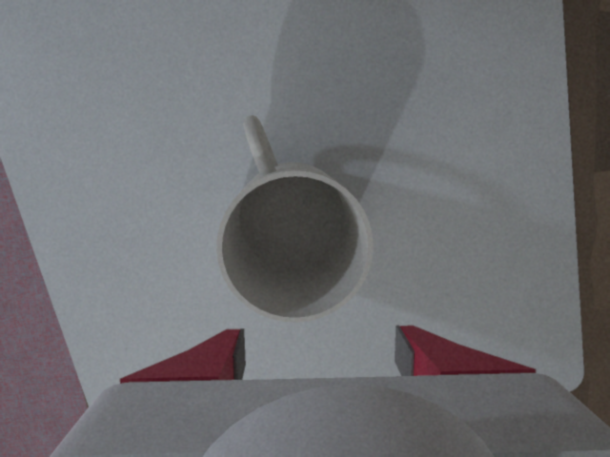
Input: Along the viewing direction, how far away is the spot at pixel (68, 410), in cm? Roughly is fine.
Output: 134 centimeters.
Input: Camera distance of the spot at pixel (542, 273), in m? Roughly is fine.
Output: 0.35 meters.
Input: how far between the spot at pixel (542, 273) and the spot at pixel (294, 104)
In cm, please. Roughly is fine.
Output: 25 centimeters.
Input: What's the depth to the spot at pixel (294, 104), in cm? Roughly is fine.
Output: 31 centimeters.
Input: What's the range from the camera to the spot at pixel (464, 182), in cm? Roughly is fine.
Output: 33 centimeters.
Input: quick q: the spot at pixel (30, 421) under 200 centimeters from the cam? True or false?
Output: True.
